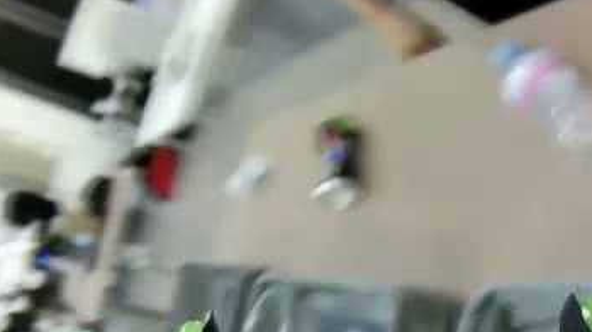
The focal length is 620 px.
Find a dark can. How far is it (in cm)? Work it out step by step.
Location: (338, 134)
Opposite edges: (338, 117), (338, 210)
Apparent size = 210 - 117 = 93 px
True size: about 11.9 cm
Depth = focal length * true size / apparent size = 620 * 11.9 / 93 = 79.3 cm
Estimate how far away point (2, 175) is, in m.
5.289
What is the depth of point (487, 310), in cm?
44.4
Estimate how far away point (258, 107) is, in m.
3.949
